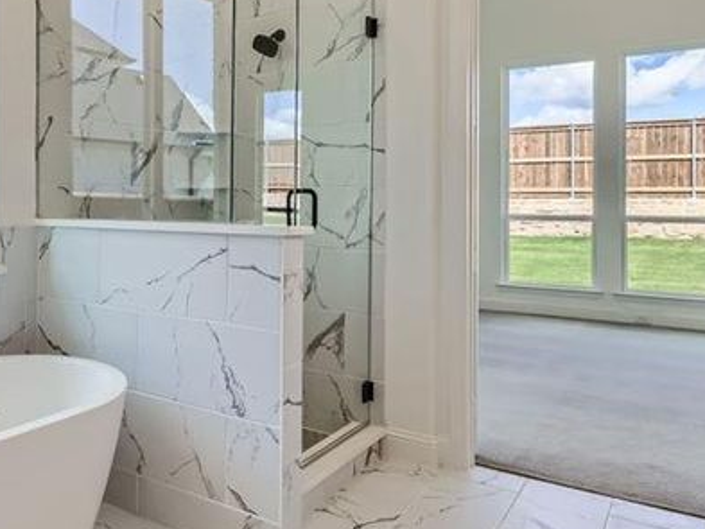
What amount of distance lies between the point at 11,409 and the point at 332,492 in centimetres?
127

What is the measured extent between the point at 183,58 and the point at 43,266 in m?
1.15

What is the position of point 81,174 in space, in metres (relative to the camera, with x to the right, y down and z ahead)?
(-1.16, -0.38, 2.69)

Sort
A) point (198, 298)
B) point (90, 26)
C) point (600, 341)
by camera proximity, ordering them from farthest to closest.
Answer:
point (600, 341) → point (90, 26) → point (198, 298)

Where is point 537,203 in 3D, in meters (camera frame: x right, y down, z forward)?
(1.69, -0.63, 7.14)

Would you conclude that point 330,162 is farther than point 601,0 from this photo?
No

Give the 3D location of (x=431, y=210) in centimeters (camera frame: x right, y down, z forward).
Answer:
(30, -24, 300)

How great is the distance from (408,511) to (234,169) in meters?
1.52

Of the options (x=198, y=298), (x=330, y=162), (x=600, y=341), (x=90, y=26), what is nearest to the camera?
(x=198, y=298)

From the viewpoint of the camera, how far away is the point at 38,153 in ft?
8.19

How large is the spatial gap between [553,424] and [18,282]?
2723mm

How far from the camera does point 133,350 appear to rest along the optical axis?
2340 millimetres

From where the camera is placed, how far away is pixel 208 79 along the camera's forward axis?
294 cm

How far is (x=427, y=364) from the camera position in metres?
3.07

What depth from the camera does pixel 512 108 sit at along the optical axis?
23.2 feet

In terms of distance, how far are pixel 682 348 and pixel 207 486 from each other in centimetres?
462

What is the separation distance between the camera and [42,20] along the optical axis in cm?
244

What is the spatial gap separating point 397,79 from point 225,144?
0.80 meters

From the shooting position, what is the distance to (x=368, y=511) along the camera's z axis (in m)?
2.66

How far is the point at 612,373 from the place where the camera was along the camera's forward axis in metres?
5.02

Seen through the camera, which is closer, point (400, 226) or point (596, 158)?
point (400, 226)

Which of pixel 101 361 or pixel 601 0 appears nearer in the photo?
pixel 101 361

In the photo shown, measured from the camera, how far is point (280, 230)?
6.69ft
